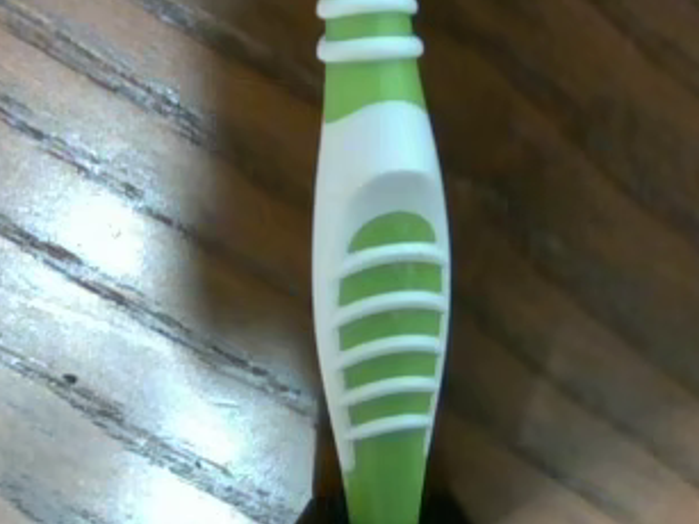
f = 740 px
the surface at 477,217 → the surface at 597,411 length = 3.0 centimeters
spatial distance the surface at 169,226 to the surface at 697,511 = 7.7 centimeters
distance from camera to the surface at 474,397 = 8.9 centimeters
